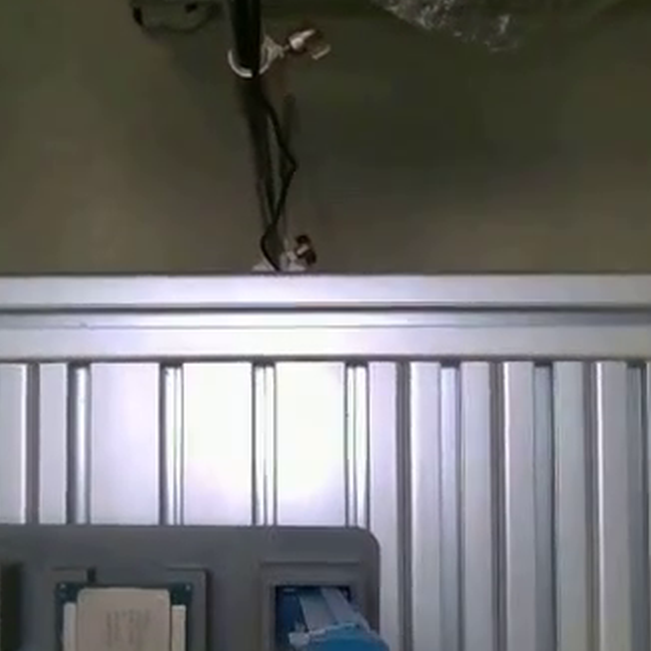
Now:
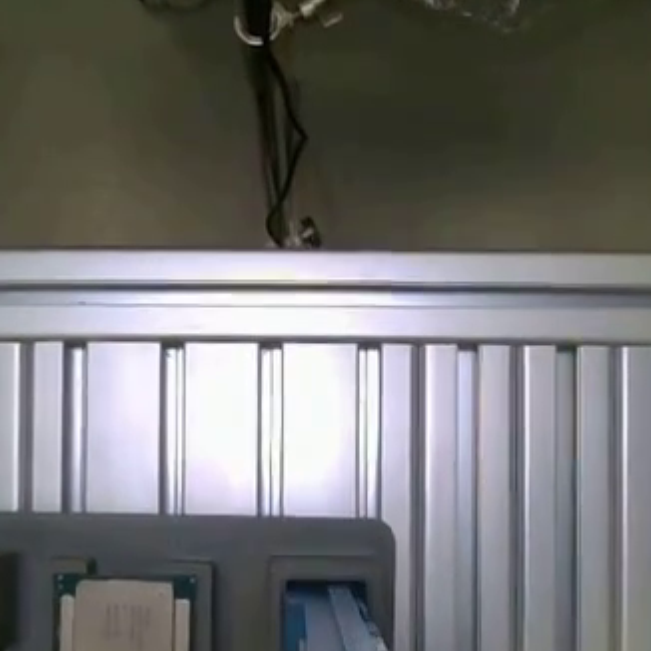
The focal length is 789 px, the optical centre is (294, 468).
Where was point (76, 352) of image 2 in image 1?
[80, 372]
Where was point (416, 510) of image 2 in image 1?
[403, 518]
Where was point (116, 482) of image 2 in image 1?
[119, 494]
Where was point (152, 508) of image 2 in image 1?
[153, 519]
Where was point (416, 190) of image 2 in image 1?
[410, 205]
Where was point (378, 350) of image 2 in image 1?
[365, 367]
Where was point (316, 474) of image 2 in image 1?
[308, 485]
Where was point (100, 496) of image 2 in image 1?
[104, 508]
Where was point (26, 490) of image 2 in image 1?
[33, 503]
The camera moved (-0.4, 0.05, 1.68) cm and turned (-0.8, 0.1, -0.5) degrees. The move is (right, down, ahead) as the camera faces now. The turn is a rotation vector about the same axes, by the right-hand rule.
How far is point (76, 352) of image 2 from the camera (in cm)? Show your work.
Match in image 1: (80, 372)
Lens distortion: small
Corrected for the turn = (80, 372) rotated by (0.8, -0.1, 0.5) degrees = (79, 359)
Disparity in y = 359 - 352 = 7 px, too small to triangulate
Depth ≈ 31.9 cm
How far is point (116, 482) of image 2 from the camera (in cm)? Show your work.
Match in image 1: (119, 494)
Lens distortion: small
Corrected for the turn = (119, 494) rotated by (0.8, -0.1, 0.5) degrees = (117, 481)
Disparity in x = 117 - 116 = 1 px, too small to triangulate
Depth ≈ 31.5 cm
